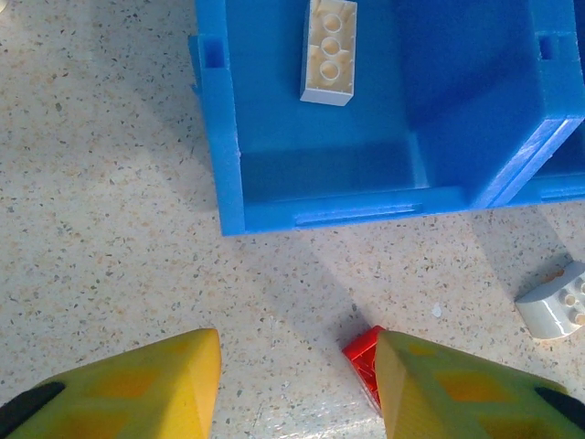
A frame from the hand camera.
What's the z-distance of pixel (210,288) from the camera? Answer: 23.2 cm
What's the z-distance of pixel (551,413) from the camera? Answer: 5.5 cm
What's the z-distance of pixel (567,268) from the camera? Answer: 27.4 cm
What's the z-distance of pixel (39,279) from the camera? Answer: 21.4 cm
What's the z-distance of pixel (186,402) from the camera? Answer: 6.8 cm
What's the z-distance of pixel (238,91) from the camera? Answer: 23.9 cm
